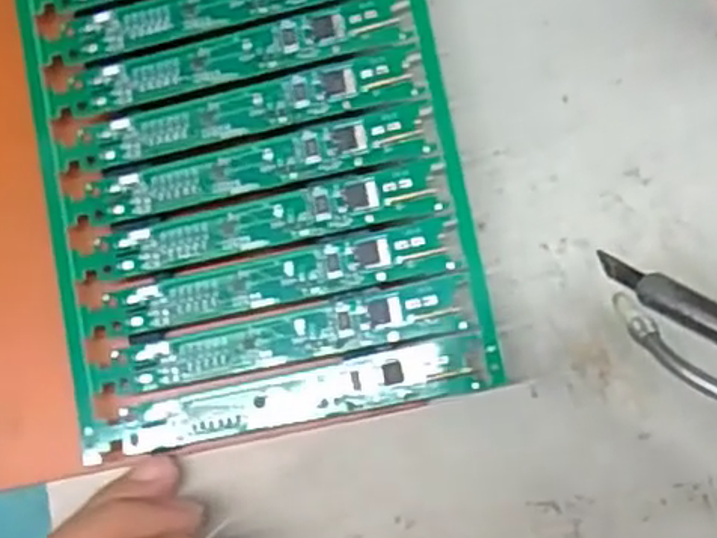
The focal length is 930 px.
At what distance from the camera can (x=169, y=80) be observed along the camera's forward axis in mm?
278

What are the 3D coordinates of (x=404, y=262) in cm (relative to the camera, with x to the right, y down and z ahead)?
(1.3, -0.1, 26.1)

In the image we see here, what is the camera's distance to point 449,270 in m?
0.259

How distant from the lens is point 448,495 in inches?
10.37

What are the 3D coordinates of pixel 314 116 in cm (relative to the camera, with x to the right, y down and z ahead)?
(-1.3, -4.3, 27.0)

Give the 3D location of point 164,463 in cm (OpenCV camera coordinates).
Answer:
(-5.6, 5.6, 26.6)

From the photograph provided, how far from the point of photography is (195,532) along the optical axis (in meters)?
0.243

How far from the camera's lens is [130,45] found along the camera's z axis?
281 millimetres

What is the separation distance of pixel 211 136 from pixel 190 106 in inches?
0.45

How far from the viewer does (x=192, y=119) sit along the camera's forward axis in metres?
0.276

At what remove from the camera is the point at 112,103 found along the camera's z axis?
0.279 meters

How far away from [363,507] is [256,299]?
0.067 m

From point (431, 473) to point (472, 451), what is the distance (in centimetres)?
1.3

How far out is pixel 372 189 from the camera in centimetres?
26.5

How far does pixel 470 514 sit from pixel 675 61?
0.470 feet

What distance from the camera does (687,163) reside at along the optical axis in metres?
0.271

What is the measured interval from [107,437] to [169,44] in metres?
0.117

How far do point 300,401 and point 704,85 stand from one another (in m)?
0.147
